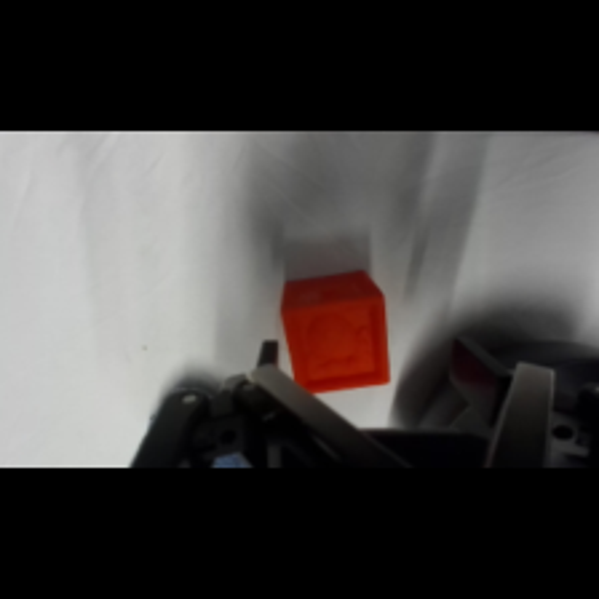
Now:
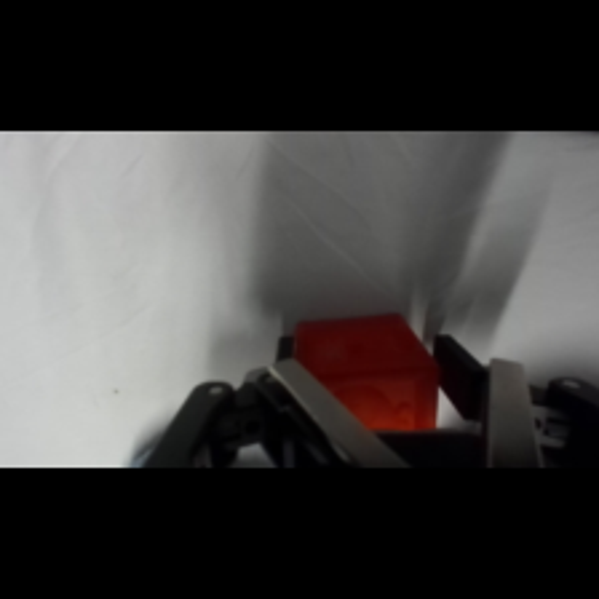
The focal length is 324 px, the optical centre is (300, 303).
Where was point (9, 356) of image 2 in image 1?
[60, 326]
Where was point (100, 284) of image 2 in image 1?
[131, 262]
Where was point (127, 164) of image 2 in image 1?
[148, 165]
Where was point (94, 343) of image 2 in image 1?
[128, 310]
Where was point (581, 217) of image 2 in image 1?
[504, 185]
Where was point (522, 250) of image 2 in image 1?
[461, 213]
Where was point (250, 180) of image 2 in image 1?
[243, 171]
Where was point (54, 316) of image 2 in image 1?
[96, 290]
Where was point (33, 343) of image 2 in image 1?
[79, 313]
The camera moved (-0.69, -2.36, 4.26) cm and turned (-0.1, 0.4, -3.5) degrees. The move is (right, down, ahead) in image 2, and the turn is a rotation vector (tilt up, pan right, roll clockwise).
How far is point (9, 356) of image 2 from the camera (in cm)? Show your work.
Same point in image 1: (60, 326)
Lens distortion: small
With the camera's turn undone = (60, 326) rotated by (0.1, -0.4, 3.5) degrees = (56, 311)
Disparity in x = 56 − 9 = 47 px
Pixels from centre = 56 − 300 = -244 px
Depth = (focal length × move right − pixels from centre × move ahead) ÷ disparity = (324 × (-0.69) − (-244) × 4.26) ÷ 47 = (-223.56 − (-1039.44)) ÷ 47 = 815.88 ÷ 47 = 17.4 cm
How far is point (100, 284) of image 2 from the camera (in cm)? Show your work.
Same point in image 1: (131, 262)
Lens distortion: small
With the camera's turn undone = (131, 262) rotated by (0.1, -0.4, 3.5) degrees = (131, 251)
Disparity in y = 251 − 284 = -33 px
Pixels from centre = 251 − 303 = -52 px
Depth = (focal length × move down − pixels from centre × move ahead) ÷ disparity = (324 × (-2.36) − (-52) × 4.26) ÷ (-33) = (-764.64 − (-221.52)) ÷ (-33) = -543.12 ÷ (-33) = 16.5 cm
